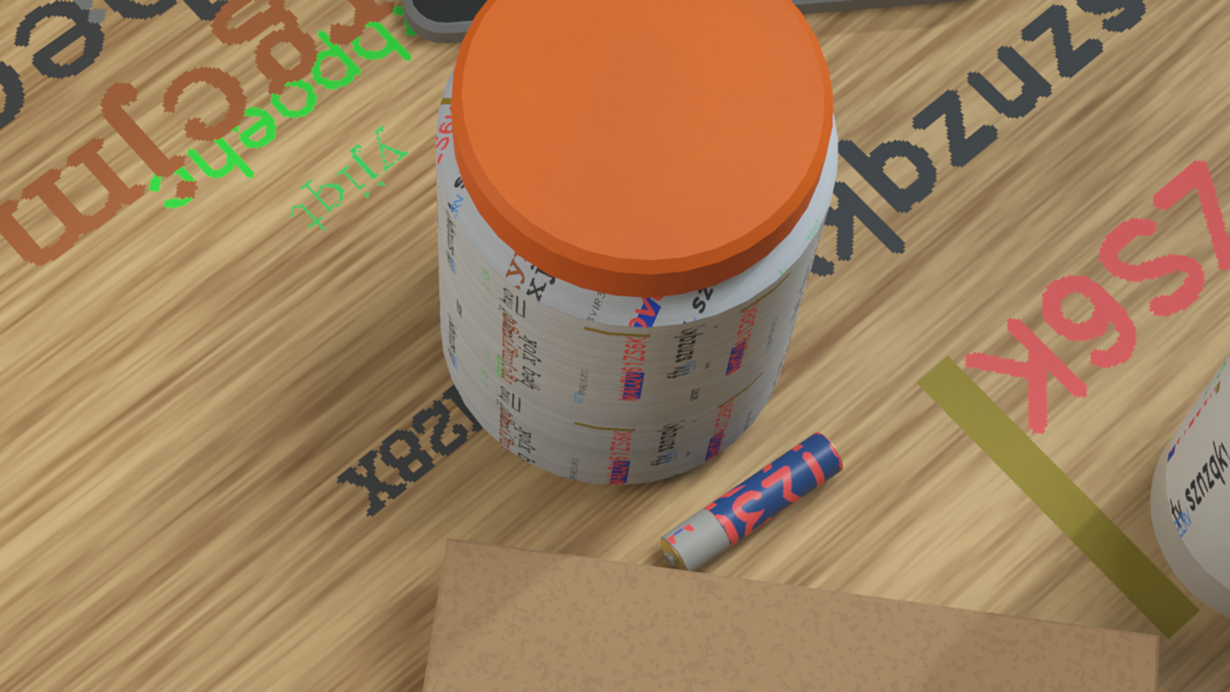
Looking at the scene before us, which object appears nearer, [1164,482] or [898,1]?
[1164,482]

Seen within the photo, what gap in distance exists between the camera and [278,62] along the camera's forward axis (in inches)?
25.23

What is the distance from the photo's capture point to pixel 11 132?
630mm

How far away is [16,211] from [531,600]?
16.0 centimetres

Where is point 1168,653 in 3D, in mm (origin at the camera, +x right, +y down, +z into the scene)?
(123, 68, 596)

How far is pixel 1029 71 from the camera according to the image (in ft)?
2.13

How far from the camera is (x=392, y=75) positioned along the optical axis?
2.103ft

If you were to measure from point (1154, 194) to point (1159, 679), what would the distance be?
119 millimetres

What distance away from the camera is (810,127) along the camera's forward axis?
50.9 cm

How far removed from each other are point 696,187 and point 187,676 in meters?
0.17

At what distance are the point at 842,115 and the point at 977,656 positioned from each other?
0.15 metres

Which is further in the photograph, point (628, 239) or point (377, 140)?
point (377, 140)

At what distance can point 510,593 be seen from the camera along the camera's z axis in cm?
56.2

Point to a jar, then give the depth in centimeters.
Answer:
[628, 224], 50.0 centimeters

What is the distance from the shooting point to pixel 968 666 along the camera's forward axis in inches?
22.07

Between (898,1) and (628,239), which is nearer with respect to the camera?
(628,239)

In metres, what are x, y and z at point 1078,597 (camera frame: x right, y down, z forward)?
(0.104, 0.056, 0.600)

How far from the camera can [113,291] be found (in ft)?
2.02
